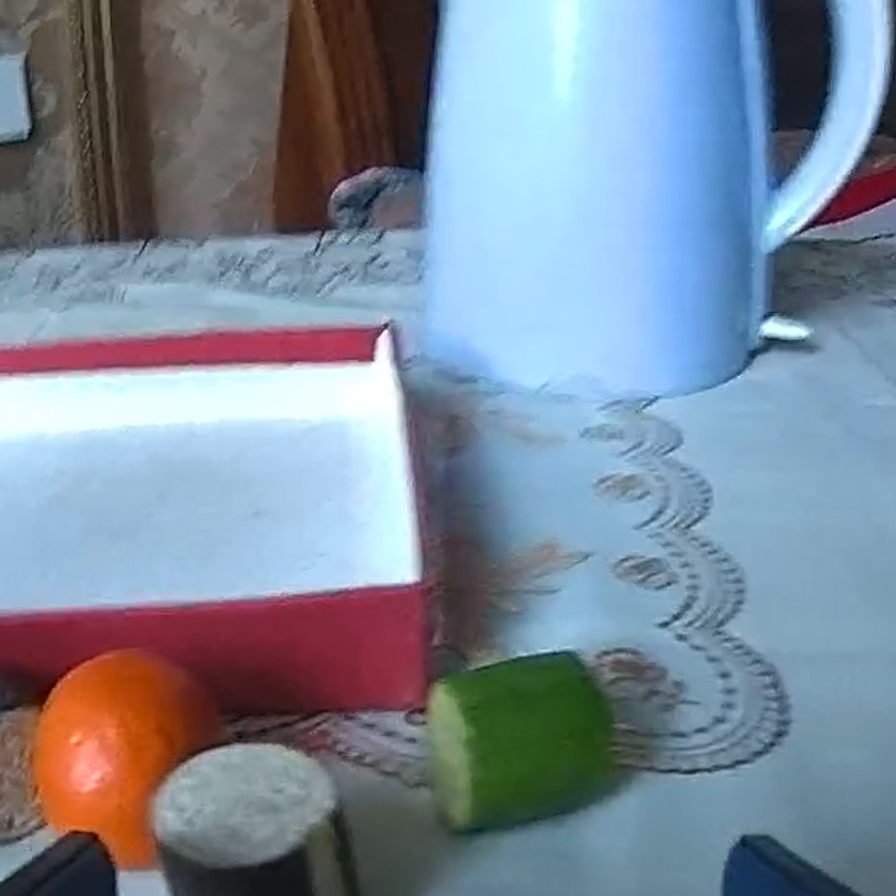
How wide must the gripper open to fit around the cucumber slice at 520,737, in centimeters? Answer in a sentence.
For the cucumber slice at 520,737, the width is 3.7 centimeters.
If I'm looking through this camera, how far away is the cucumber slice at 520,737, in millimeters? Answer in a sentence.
The estimated depth of the cucumber slice at 520,737 from the camera is 211 millimeters.
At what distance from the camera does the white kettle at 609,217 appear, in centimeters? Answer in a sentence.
The white kettle at 609,217 is at a depth of 41.9 centimeters.
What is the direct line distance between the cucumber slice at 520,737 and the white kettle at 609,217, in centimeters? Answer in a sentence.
In the real scene, the cucumber slice at 520,737 and the white kettle at 609,217 are separated by 28.0 centimeters, point to point.
